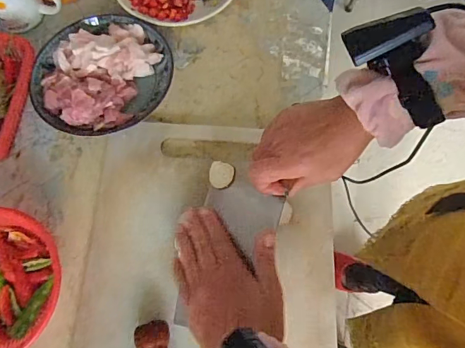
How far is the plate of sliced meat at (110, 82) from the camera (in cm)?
57.1
